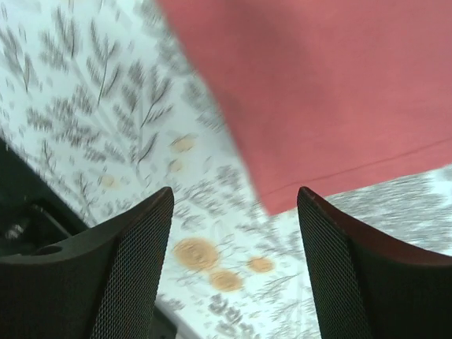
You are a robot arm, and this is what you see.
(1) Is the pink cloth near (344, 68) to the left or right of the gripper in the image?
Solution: right
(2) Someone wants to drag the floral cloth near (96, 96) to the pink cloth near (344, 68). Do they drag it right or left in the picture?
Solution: right
